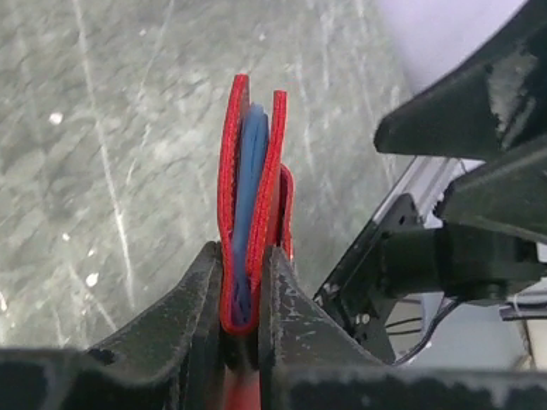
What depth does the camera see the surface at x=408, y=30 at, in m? About 0.718m
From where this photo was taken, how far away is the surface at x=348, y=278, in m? About 0.509m
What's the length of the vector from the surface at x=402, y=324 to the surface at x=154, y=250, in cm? About 32.6cm
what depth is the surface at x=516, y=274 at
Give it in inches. About 17.9in
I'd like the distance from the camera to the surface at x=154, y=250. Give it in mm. About 355mm
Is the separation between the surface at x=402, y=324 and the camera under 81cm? Yes
